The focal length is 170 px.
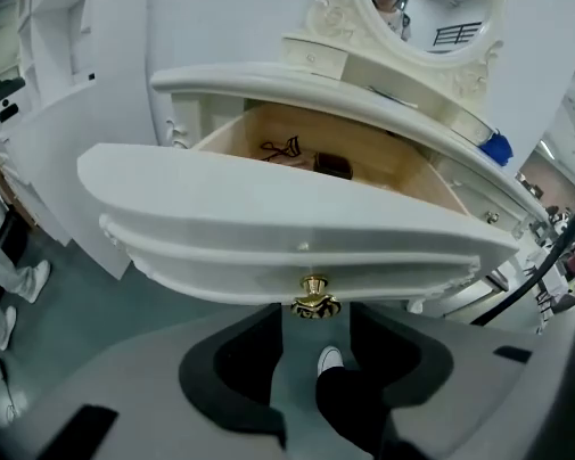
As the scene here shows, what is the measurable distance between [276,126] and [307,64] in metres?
0.244

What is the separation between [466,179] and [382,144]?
0.582 ft

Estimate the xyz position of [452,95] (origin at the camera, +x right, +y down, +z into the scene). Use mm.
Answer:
(538, -462, 320)

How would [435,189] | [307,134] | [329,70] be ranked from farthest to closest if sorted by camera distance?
[329,70]
[307,134]
[435,189]

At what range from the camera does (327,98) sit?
0.166m

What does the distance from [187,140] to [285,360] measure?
76.5 cm

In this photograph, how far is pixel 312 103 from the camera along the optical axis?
173 millimetres

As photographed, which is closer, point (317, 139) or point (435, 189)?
point (435, 189)

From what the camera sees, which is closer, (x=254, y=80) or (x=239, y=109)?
(x=254, y=80)

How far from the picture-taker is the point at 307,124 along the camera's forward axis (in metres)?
0.262

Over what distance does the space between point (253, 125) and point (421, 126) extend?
248 millimetres

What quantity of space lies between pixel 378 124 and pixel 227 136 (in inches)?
7.51

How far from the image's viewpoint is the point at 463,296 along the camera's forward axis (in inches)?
24.12

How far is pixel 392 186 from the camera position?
281 mm

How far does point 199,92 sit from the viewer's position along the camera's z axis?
7.65 inches

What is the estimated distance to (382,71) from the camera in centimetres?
31.3

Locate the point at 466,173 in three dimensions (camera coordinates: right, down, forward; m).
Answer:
(0.314, -0.100, 0.199)

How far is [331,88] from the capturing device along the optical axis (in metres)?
0.163

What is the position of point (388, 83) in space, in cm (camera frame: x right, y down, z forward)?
(28.5, -44.0, 35.7)

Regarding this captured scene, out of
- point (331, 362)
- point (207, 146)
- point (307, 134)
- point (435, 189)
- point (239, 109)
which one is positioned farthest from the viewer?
point (331, 362)

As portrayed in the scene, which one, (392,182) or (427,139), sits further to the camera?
(392,182)

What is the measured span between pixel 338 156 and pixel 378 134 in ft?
0.265

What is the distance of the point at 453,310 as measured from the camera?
0.645 metres
